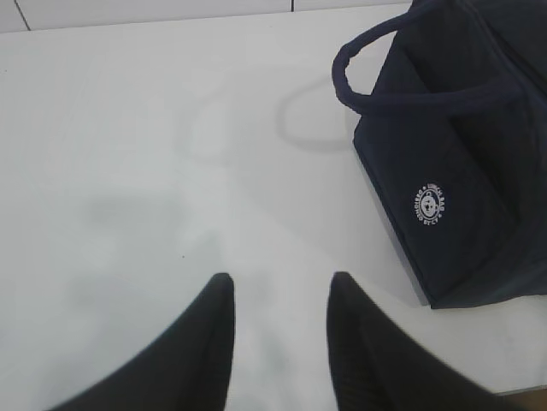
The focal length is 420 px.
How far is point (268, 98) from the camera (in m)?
0.53
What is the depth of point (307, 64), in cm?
57.6
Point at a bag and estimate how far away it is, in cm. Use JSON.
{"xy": [450, 140], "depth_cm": 30.5}
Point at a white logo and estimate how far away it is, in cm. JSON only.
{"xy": [428, 201], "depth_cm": 34.1}
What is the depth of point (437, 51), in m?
0.32
